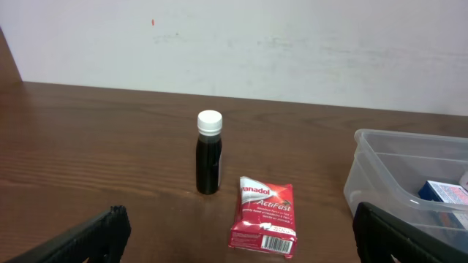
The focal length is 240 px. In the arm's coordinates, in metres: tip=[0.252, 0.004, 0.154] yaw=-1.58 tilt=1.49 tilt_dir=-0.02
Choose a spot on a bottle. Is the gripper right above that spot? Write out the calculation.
Bottle: pixel (210, 117)
Going straight down, the gripper lands: below the picture
Gap right in the picture ≈ -0.024 m
Gap up in the picture ≈ 0.185 m
Picture right, in the arm's axes = (cos(yaw), sin(yaw)) = (cos(-1.58), sin(-1.58)) = (-0.009, -1.000)
Picture up, in the arm's axes = (-sin(yaw), cos(yaw)) = (1.000, -0.009)
Move = gap right × picture right + gap up × picture up = -0.024 × (-0.009, -1.000) + 0.185 × (1.000, -0.009) = (0.185, 0.022) m
Goal = tip + move = (0.252, 0.004) + (0.185, 0.022) = (0.437, 0.026) m
Distance to move = √(0.185² + 0.022²) = 0.186 m
Lined up (within 0.02 m)? 0.186 ≥ 0.02, so no
